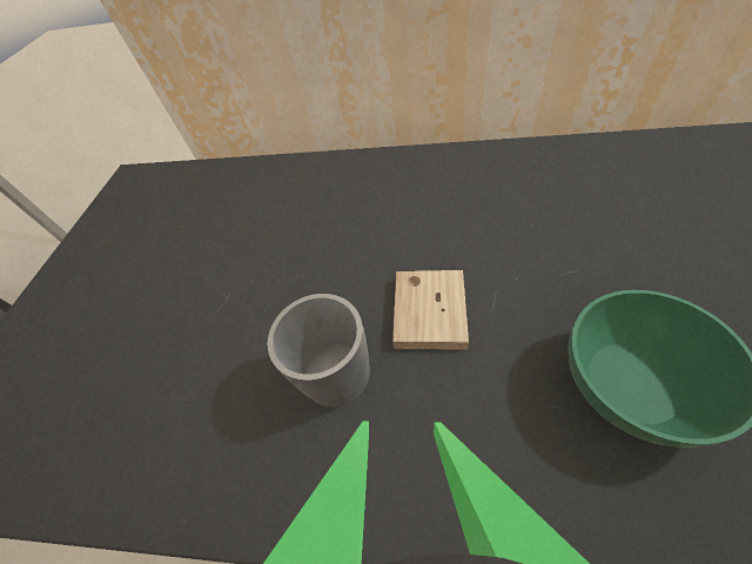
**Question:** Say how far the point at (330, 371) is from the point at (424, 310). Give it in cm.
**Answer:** 13.6 cm.

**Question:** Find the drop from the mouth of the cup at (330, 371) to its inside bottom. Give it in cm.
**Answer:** 7.8 cm.

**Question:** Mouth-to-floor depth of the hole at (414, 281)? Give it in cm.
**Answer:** 0.8 cm.

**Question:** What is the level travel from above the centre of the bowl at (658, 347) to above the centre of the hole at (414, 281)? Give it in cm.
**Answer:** 21.8 cm.

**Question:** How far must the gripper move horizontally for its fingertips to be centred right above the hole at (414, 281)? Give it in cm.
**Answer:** 20.0 cm.

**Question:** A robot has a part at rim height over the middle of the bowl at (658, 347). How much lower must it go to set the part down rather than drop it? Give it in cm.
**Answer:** 5.0 cm.

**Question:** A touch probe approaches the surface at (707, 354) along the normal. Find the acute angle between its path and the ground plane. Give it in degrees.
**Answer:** 25°.

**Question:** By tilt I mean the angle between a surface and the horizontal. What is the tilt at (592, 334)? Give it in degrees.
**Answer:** 54°.

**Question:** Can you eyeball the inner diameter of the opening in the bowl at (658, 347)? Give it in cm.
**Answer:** 11.9 cm.

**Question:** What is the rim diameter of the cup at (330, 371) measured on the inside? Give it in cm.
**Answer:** 7.0 cm.

